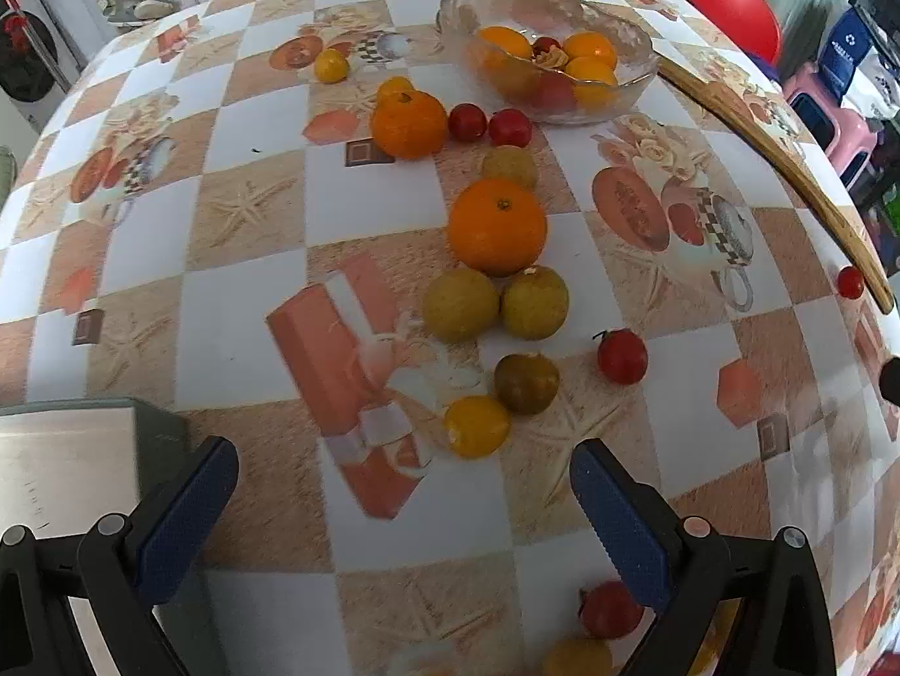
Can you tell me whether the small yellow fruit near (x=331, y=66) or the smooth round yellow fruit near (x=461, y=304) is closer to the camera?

the smooth round yellow fruit

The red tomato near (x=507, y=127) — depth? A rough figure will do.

17 cm

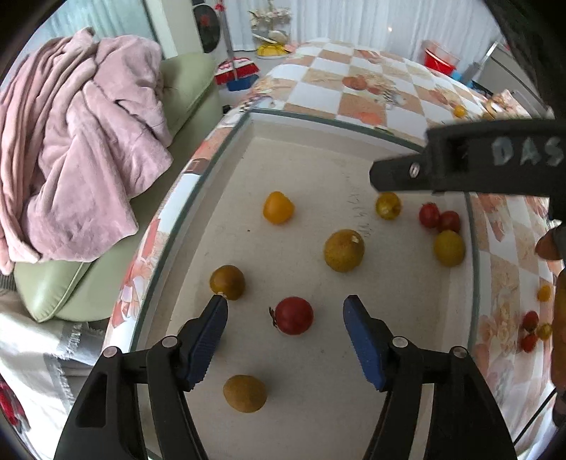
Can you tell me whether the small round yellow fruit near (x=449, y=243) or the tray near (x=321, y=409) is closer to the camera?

the tray

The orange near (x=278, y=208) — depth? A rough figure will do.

15 cm

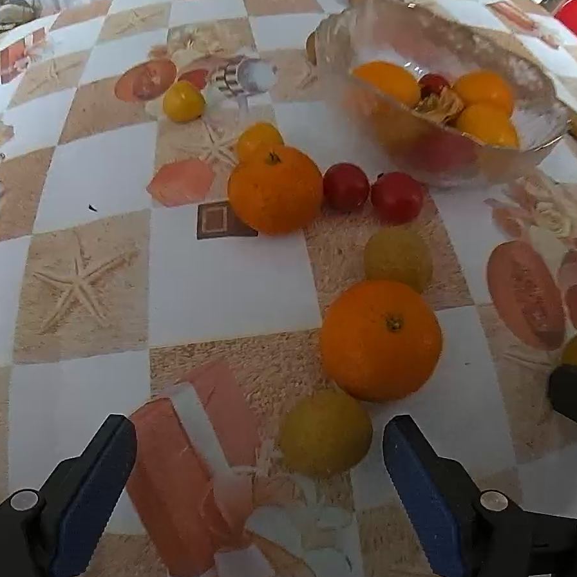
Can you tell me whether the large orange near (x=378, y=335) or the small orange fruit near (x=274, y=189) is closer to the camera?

the large orange

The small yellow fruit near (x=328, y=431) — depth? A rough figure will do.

11 cm

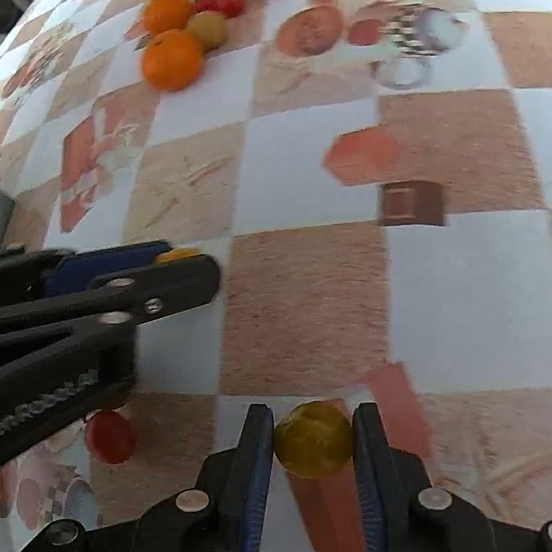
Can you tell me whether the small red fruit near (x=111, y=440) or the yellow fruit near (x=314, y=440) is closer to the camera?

the yellow fruit

